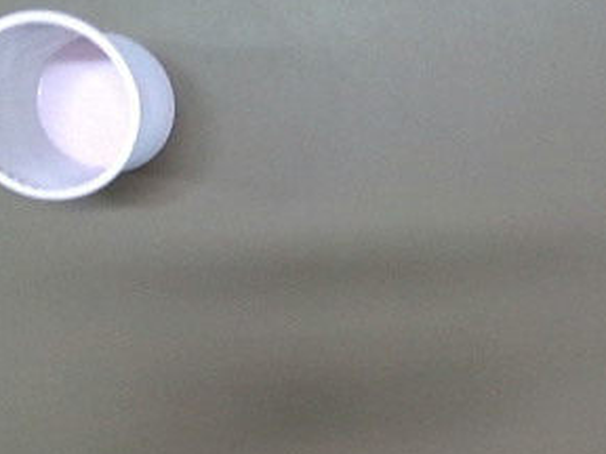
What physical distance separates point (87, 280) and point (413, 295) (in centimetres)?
20.8

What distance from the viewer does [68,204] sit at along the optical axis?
0.526 m

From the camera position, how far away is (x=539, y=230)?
50.9cm

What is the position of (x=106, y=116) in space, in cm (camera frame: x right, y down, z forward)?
(-11.6, -6.5, 51.0)

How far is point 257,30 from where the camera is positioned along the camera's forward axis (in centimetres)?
50.0

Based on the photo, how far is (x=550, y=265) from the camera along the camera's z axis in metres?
0.512

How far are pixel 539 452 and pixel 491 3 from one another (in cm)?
29.6

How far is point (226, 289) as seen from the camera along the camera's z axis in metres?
0.529

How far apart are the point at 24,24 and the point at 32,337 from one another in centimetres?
21.6

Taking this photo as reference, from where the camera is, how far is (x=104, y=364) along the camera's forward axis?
54.3cm

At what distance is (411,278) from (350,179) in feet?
0.244

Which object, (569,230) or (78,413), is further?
(78,413)

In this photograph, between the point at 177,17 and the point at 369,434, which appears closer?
the point at 177,17

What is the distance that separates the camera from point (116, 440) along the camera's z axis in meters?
0.552

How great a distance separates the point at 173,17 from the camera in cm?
50.2

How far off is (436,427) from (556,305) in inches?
4.52

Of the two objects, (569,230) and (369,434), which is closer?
(569,230)

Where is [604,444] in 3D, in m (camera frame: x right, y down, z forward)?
(0.207, 0.149, 0.531)

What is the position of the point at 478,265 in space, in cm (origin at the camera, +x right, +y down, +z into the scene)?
(11.3, 2.5, 51.5)

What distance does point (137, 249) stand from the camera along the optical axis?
0.528m

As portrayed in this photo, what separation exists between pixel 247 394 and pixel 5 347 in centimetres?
15.8
